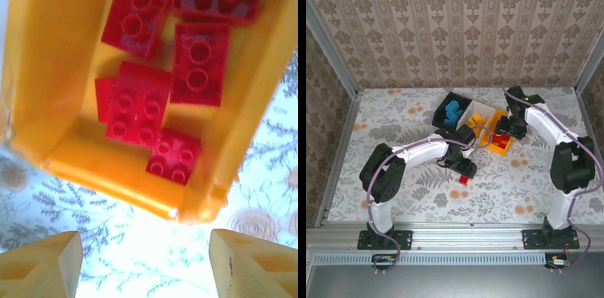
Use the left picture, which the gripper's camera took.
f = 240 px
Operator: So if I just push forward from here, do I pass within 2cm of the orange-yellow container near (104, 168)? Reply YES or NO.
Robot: NO
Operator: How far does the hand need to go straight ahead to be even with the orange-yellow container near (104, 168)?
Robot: 82mm
